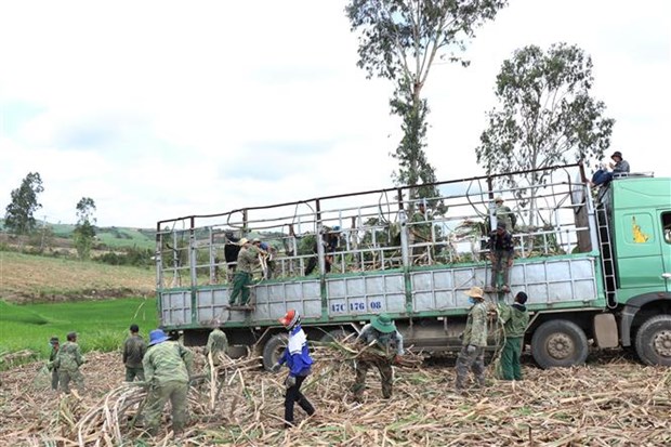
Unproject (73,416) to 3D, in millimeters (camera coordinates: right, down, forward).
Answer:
(-3118, 2289, 8016)

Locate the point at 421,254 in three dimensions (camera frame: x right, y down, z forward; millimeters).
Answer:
(1603, 585, 12570)

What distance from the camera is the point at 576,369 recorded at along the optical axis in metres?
10.8

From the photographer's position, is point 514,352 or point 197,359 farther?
point 197,359

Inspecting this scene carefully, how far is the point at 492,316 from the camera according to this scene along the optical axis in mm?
10906

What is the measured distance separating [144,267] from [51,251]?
36.5ft

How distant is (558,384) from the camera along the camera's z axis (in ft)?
31.4

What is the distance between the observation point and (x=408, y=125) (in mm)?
26188

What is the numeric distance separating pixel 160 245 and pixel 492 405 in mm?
8825

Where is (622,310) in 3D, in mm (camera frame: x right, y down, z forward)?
(4828, 1455, 11336)

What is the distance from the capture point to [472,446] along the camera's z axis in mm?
6832

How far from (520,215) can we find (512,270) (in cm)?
116

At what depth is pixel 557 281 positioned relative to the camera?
11211 mm

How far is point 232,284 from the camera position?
521 inches

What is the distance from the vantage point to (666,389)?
28.0ft

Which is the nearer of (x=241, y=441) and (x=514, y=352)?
(x=241, y=441)

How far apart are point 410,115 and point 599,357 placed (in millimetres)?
15460

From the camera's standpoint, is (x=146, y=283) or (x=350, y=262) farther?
(x=146, y=283)

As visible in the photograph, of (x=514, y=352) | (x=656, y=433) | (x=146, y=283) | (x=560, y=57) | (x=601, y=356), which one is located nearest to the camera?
(x=656, y=433)

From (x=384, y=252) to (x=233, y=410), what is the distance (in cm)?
605

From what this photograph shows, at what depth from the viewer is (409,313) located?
11938 mm

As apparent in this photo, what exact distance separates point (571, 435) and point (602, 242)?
564 cm

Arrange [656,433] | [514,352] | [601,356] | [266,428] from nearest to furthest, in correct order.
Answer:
[656,433] → [266,428] → [514,352] → [601,356]
